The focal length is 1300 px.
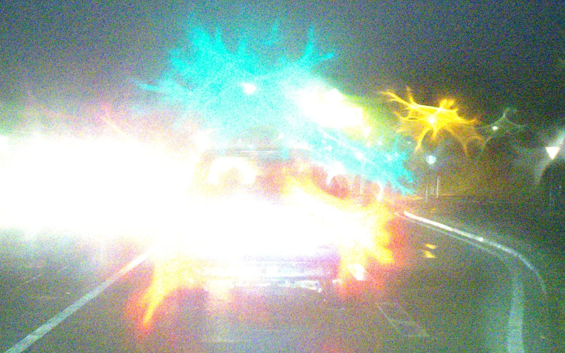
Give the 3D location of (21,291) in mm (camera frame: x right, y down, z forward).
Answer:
(-3155, 1384, 15700)

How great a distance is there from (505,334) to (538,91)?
139 feet

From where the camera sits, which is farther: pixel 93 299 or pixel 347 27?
pixel 347 27

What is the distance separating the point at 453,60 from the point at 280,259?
50.8 meters

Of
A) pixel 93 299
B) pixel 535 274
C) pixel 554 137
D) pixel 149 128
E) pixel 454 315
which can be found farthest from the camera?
pixel 554 137

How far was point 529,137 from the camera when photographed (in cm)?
5334

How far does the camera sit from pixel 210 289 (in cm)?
1263

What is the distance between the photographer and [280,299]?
12536 mm

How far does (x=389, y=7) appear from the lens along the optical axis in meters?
62.3

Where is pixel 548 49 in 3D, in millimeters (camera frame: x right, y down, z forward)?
(10818, -5118, 52979)

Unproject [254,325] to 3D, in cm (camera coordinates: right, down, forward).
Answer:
(-27, 143, 1252)

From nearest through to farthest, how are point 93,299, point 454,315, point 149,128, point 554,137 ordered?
1. point 149,128
2. point 454,315
3. point 93,299
4. point 554,137

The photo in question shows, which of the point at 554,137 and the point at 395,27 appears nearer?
the point at 554,137

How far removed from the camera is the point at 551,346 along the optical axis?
11.3 meters

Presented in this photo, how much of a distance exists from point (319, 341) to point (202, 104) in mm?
2527

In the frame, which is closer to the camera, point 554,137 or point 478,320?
point 478,320

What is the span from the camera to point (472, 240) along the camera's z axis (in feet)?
94.8

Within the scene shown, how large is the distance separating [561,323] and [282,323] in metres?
2.64

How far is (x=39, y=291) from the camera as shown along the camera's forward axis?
15.9 meters

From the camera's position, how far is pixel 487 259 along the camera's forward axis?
22.2 m

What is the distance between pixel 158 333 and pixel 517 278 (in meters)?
8.50

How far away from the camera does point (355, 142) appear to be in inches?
2476

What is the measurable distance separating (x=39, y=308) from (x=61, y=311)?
348 millimetres
